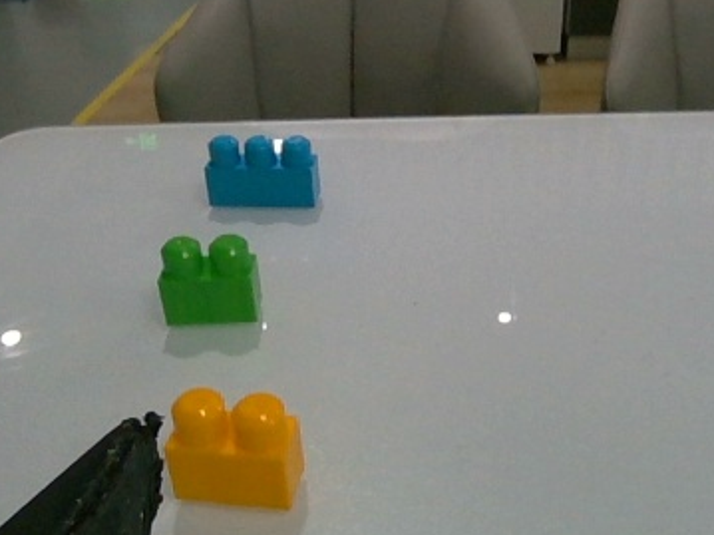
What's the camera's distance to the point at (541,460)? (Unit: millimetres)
443 millimetres
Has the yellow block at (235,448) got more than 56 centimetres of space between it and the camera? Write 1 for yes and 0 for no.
0
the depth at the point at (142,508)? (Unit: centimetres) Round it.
10 centimetres
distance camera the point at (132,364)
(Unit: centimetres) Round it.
54 centimetres
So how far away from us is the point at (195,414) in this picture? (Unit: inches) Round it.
16 inches
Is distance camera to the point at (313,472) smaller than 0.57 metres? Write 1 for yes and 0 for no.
1
